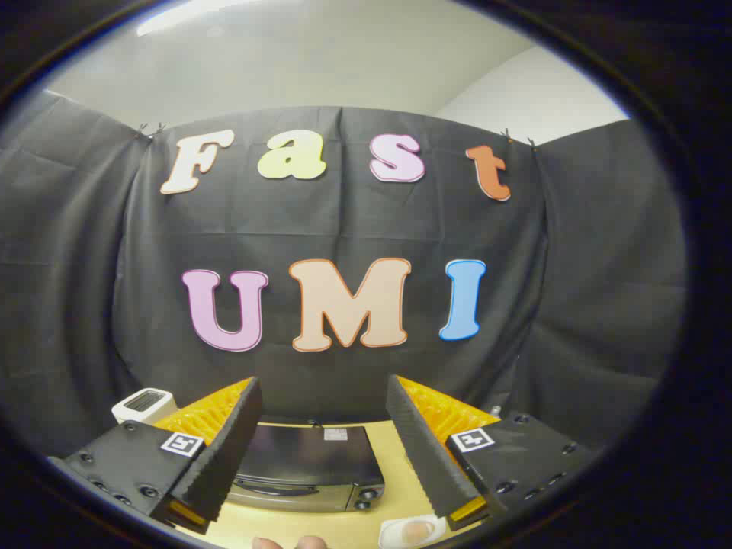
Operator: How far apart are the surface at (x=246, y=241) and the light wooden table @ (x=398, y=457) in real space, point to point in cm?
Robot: 86 centimeters
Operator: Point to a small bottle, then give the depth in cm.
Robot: I don't see the small bottle anywhere in the frame.
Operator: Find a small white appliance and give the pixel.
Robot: (x=143, y=403)
